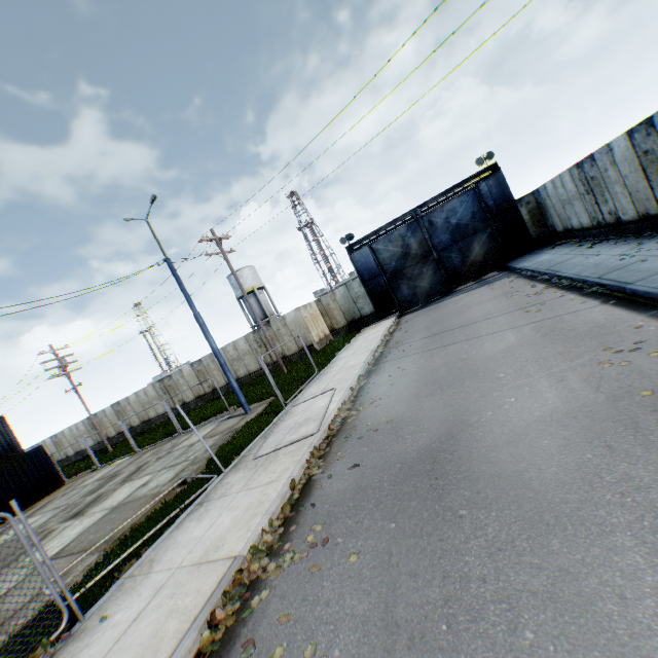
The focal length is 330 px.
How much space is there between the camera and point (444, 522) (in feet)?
12.8

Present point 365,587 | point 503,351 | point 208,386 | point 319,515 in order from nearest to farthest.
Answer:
1. point 365,587
2. point 319,515
3. point 503,351
4. point 208,386

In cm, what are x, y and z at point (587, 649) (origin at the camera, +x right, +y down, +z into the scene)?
(179, 221, 227)

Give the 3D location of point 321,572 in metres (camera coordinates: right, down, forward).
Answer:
(-0.10, 3.03, 4.10)

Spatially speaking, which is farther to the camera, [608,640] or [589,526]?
[589,526]

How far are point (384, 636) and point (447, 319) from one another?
13.1m

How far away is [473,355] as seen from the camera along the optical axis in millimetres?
8828

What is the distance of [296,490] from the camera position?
6328 millimetres

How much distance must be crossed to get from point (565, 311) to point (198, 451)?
12842 mm

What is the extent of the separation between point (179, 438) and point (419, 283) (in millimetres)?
18190

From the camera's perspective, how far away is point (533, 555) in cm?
305

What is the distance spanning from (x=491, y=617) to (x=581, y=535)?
1.12 m

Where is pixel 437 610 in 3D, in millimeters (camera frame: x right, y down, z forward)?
(989, 2564, 3000)

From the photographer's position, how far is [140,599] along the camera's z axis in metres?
5.03

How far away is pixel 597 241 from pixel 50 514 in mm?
26801

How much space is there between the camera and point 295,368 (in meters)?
19.6

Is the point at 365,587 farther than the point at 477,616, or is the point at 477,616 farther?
the point at 365,587

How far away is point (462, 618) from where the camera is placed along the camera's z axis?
2836mm

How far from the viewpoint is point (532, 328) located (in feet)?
28.3

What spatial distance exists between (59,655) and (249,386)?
18.6 meters

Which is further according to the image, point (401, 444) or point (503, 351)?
point (503, 351)

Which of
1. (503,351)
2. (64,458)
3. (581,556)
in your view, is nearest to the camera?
(581,556)

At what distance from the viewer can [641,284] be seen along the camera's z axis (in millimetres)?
7418
